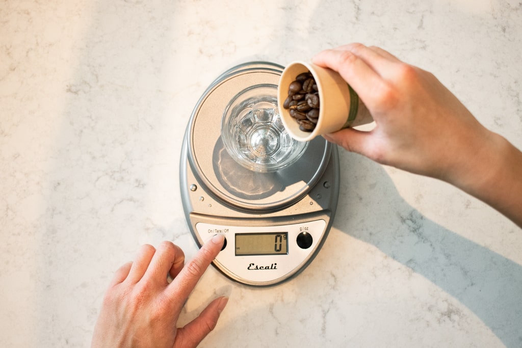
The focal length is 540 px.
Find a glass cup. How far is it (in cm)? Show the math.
Pixel: (258, 131)
Edge pixels: (239, 92), (278, 169)
Size in the image = sqrt((278 - 239)^2 + (169 - 92)^2) = 86 px
Real size ≈ 8.3 cm
Depth = focal length * real size / size in the image = 540 * 8.3 / 86 = 52.1 cm
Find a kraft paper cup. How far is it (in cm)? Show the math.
Pixel: (329, 102)
Edge pixels: (279, 83), (371, 122)
Size in the image = sqrt((371 - 279)^2 + (122 - 83)^2) = 100 px
Real size ≈ 7.3 cm
Depth = focal length * real size / size in the image = 540 * 7.3 / 100 = 39.4 cm
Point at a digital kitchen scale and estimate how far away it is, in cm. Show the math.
Pixel: (255, 197)
Edge pixels: (211, 85), (289, 277)
Size in the image = sqrt((289 - 211)^2 + (277 - 85)^2) = 207 px
Real size ≈ 19.8 cm
Depth = focal length * real size / size in the image = 540 * 19.8 / 207 = 51.7 cm
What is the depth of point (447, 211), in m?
0.56
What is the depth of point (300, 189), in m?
0.50
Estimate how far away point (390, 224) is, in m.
0.55
